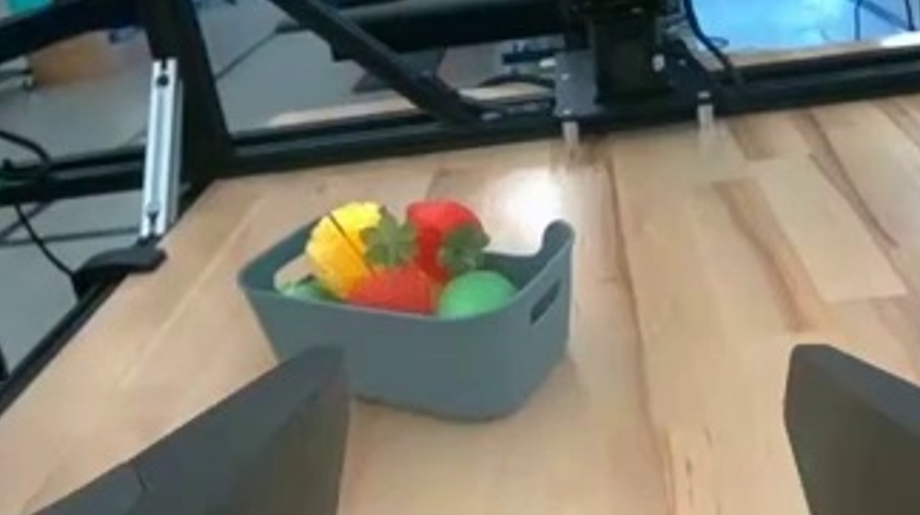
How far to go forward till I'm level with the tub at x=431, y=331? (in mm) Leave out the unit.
249
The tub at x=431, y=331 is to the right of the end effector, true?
No.
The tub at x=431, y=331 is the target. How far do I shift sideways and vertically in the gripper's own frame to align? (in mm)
left: 37 / down: 125
